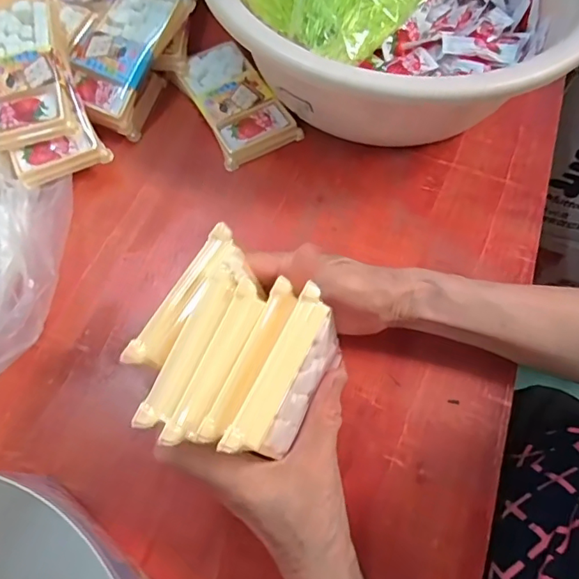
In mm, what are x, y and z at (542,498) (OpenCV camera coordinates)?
(180, 149, 355)

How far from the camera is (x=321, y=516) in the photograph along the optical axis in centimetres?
25.0

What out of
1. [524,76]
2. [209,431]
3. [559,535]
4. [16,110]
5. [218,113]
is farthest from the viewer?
[218,113]

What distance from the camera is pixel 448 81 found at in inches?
12.94

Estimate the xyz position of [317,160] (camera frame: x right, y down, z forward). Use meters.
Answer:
(0.025, -0.114, 0.441)

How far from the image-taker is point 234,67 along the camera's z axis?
46.7cm

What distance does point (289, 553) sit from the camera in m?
0.250

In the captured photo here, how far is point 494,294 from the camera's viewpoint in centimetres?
32.9

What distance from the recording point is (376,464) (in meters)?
0.334

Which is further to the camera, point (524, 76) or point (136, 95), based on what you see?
point (136, 95)

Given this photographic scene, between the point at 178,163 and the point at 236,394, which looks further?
the point at 178,163

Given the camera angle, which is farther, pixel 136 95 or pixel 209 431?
pixel 136 95

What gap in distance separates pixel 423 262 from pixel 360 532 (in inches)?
8.12

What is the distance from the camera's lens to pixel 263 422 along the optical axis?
207 millimetres

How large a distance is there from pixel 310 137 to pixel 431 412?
10.08 inches

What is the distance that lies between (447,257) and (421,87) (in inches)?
5.46

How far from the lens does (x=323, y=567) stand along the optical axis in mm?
245

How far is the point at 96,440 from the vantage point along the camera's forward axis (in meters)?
0.335

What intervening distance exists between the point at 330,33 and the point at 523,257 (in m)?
0.233

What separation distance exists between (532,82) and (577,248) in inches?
23.92

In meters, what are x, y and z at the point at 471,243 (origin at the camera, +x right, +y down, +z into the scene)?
(0.149, -0.038, 0.408)

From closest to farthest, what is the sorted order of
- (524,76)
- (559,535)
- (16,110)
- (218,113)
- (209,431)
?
(209,431)
(559,535)
(524,76)
(16,110)
(218,113)

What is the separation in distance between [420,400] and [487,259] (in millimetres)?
133
